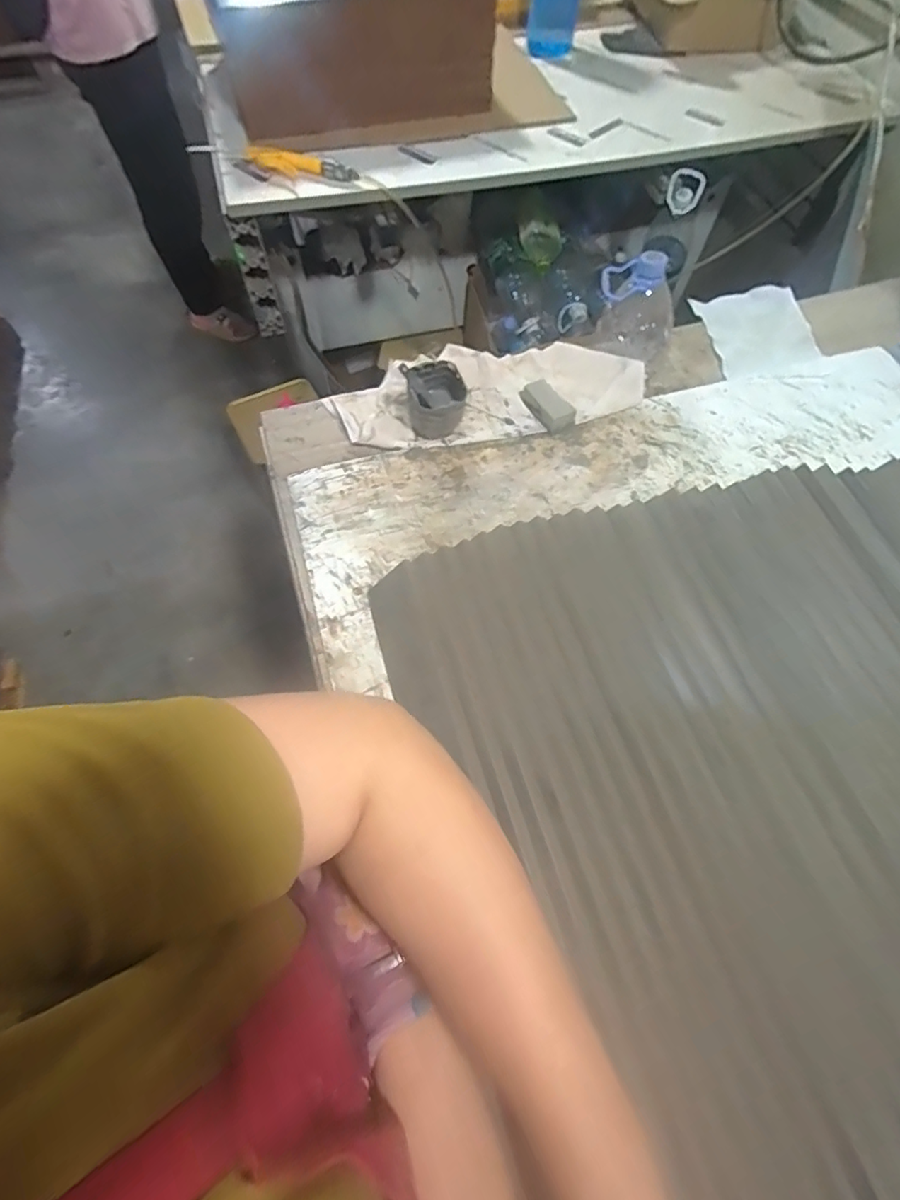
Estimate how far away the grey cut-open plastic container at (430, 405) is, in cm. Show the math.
Endpoints: (434, 360), (434, 440)
True size ≈ 9.2 cm
Apparent size = 440 - 360 = 80 px
Focal length ≈ 530 px
Distance = focal length × true size / apparent size = 530 × 9.2 / 80 = 61.0 cm
